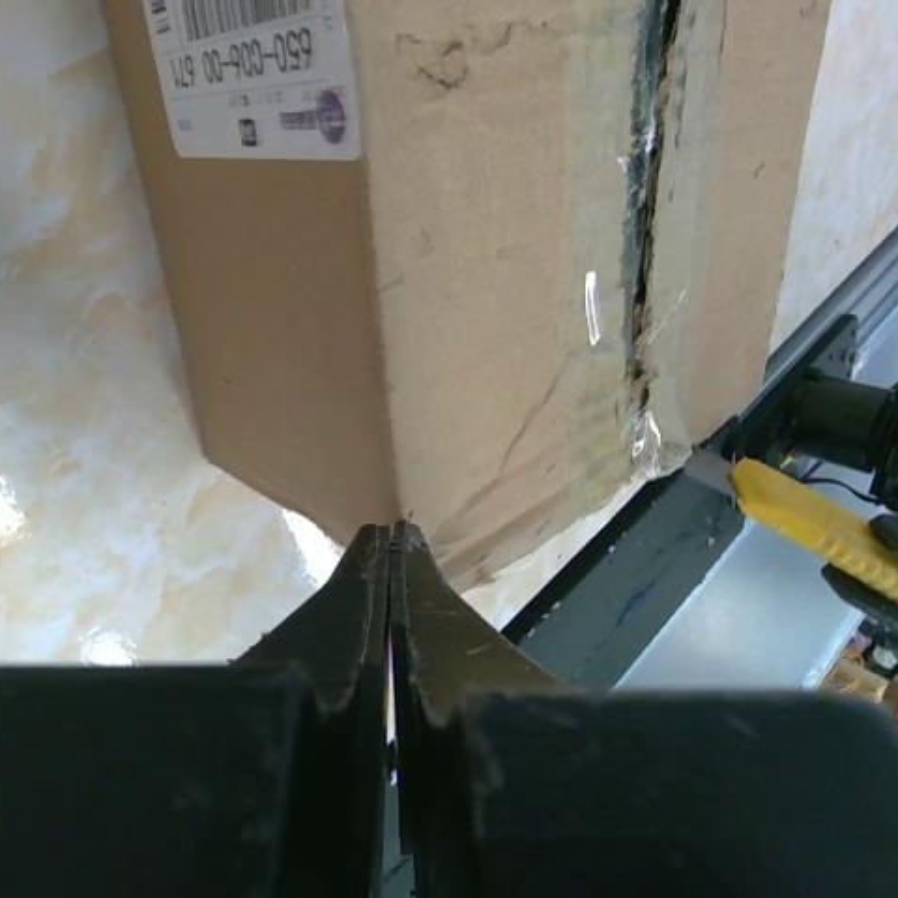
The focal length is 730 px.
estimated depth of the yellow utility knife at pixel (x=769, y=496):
0.208 m
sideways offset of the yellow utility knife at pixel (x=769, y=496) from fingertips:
Right by 0.109 m
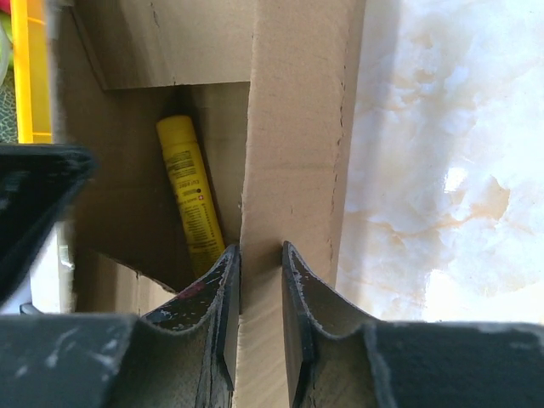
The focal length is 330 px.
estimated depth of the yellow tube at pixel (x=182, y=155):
0.229 m
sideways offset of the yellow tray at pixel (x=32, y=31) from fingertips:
Left by 0.259 m
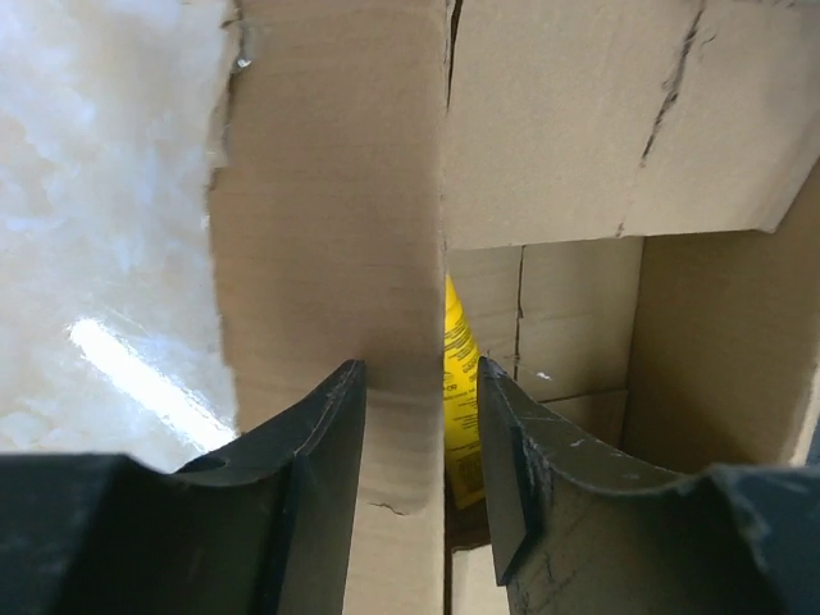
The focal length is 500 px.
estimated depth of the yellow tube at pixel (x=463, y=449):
0.261 m
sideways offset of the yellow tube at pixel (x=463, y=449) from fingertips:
Right by 0.023 m
